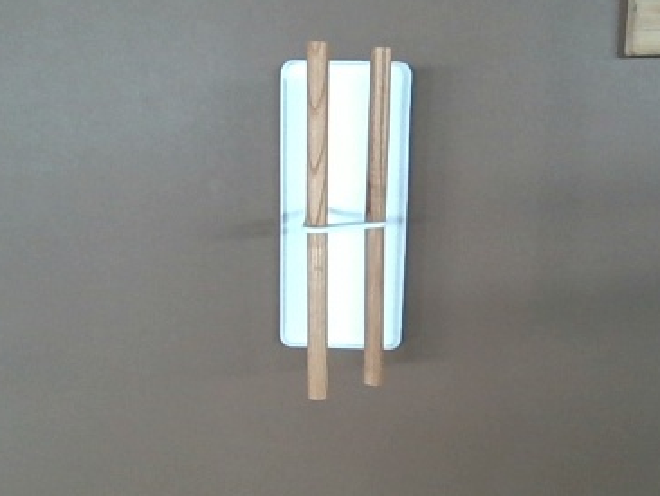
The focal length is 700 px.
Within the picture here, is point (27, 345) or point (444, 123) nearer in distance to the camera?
point (444, 123)

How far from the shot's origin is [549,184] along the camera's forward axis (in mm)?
590

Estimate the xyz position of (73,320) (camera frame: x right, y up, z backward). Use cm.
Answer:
(-22.8, -6.4, -62.1)

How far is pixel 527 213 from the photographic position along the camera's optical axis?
1.948 feet

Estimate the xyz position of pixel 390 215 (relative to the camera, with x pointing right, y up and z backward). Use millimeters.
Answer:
(51, 27, -587)

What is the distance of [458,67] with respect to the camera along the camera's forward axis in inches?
22.79

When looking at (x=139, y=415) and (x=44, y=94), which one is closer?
(x=44, y=94)

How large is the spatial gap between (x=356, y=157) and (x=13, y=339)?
345 millimetres

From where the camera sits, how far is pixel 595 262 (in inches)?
23.54

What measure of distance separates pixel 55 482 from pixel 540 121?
54.3 cm

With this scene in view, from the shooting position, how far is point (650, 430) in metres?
0.618

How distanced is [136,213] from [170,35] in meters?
0.150

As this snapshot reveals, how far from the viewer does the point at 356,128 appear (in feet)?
1.921

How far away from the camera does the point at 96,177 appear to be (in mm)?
602

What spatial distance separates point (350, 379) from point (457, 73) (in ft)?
0.912

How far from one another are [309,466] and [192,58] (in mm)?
372

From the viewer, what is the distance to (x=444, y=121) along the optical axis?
58.6cm

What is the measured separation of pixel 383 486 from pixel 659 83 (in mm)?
423

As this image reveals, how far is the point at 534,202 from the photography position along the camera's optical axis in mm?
592

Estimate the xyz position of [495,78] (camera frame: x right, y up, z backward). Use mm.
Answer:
(136, 139, -579)

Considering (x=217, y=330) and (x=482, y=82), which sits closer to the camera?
(x=482, y=82)
